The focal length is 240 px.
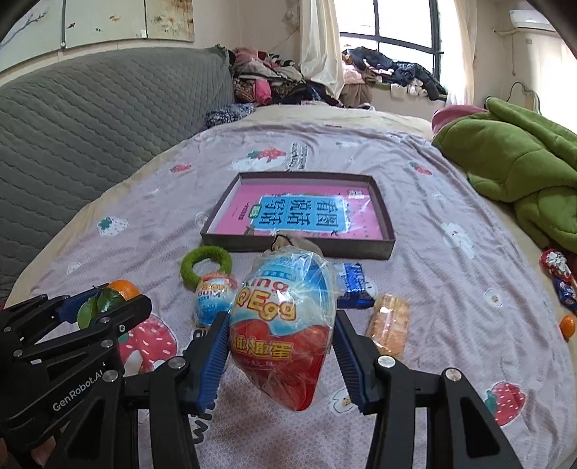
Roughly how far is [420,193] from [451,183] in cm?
14.9

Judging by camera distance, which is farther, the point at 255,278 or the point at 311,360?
the point at 255,278

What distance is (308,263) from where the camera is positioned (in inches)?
4.35

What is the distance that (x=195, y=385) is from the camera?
0.197 feet

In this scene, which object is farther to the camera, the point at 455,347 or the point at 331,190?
the point at 331,190

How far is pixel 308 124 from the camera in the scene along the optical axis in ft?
2.959

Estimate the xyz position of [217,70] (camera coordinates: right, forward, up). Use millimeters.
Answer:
(-486, 1320, 1170)

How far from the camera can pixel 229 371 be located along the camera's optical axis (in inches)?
7.90

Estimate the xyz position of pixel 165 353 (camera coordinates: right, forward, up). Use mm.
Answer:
(-140, 218, -133)

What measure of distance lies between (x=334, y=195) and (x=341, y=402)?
0.390 metres

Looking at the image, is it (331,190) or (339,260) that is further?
(331,190)

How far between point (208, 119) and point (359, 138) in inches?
36.45

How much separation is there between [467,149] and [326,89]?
1.839m

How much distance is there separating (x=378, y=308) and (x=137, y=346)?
0.948 ft

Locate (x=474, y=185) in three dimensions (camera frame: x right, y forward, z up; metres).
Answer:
(0.536, 0.519, 0.156)

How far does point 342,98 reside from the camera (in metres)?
2.261

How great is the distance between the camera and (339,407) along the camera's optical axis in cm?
16.0

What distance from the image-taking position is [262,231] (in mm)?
396

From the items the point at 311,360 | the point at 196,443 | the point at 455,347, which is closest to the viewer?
the point at 311,360

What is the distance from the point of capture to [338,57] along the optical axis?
1955 millimetres

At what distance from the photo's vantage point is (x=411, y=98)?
7.208 feet

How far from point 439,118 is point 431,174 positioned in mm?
376

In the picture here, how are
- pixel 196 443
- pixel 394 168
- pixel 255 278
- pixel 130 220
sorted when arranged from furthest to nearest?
pixel 394 168, pixel 130 220, pixel 196 443, pixel 255 278
